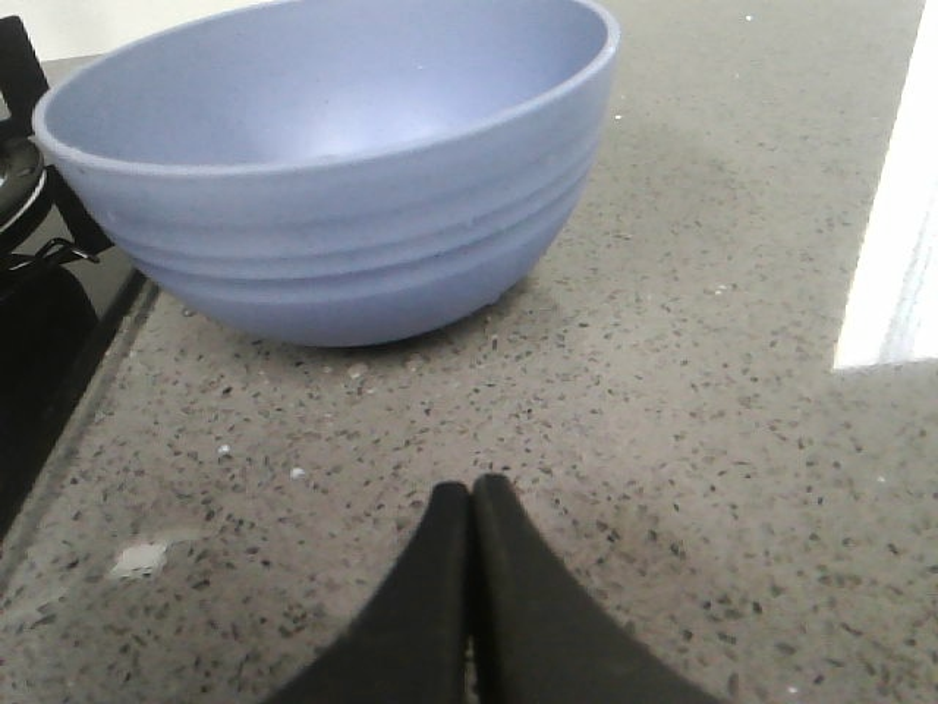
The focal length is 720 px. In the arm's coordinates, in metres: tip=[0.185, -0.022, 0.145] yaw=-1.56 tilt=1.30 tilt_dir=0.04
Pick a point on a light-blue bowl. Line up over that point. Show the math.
Light-blue bowl: pixel (345, 163)
Going straight down, the gripper lands at: (498, 640)
Gap right in the image ≈ -0.018 m
Gap up in the image ≈ 0.050 m
Image right, in the arm's axes = (cos(yaw), sin(yaw)) = (cos(-1.56), sin(-1.56)) = (0.011, -1.000)
Image up, in the arm's axes = (-sin(yaw), cos(yaw)) = (1.000, 0.011)
Move = gap right * image right + gap up * image up = -0.018 * (0.011, -1.000) + 0.050 * (1.000, 0.011) = (0.050, 0.019) m
New position = tip + move = (0.185, -0.022) + (0.050, 0.019) = (0.235, -0.003) m
Distance to move = sqrt(0.050^2 + 0.019^2) = 0.053 m
Lined up before the move (within 0.02 m)? 0.053 >= 0.02, so no
